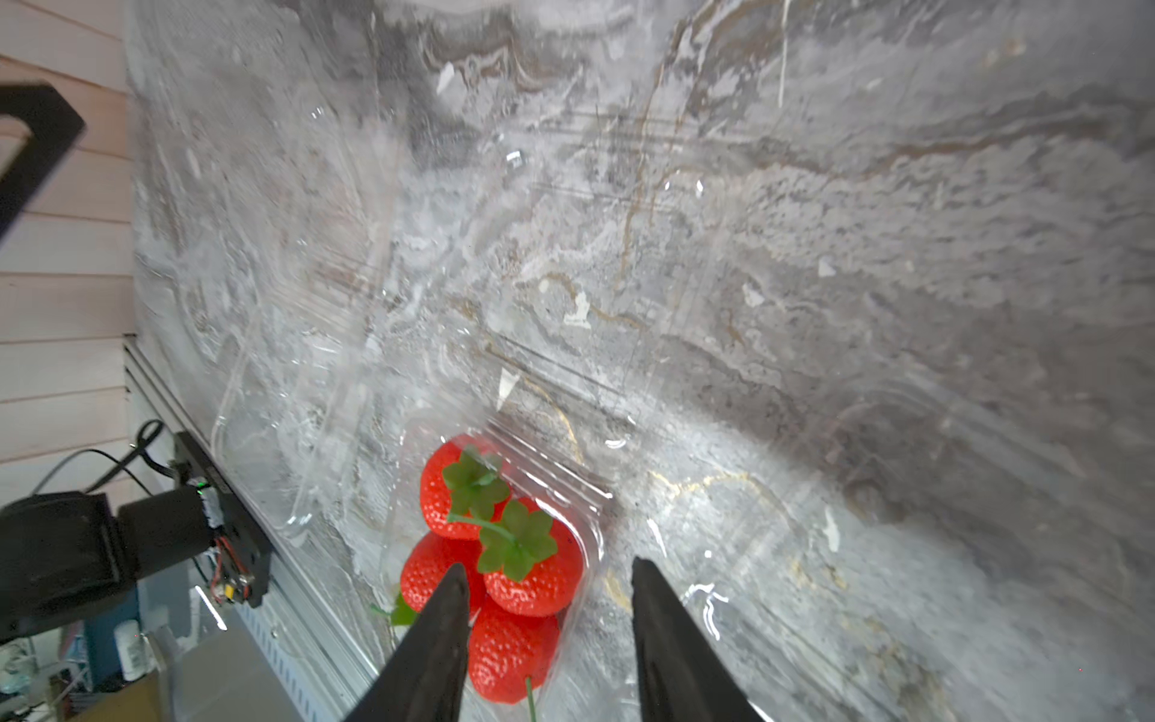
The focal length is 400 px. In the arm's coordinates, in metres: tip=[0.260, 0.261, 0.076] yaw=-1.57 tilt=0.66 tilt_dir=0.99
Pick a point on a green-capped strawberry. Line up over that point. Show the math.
Green-capped strawberry: pixel (463, 487)
Going straight down, the gripper lands at: (653, 484)
Offset right in the picture ≈ -0.061 m
Offset up in the picture ≈ -0.003 m
Picture right, in the arm's axes = (cos(yaw), sin(yaw)) = (cos(-1.57), sin(-1.57)) = (0.001, -1.000)
Picture up, in the arm's axes = (-sin(yaw), cos(yaw)) = (1.000, 0.001)
Move = offset right × picture right + offset up × picture up = -0.061 × (0.001, -1.000) + (-0.003) × (1.000, 0.001) = (-0.003, 0.061) m
New position = tip + move = (0.260, 0.261) + (-0.003, 0.061) = (0.257, 0.322) m
Length of the move = √((-0.003)² + 0.061²) = 0.061 m
Lined up already (within 0.02 m)? 0.061 ≥ 0.02, so no
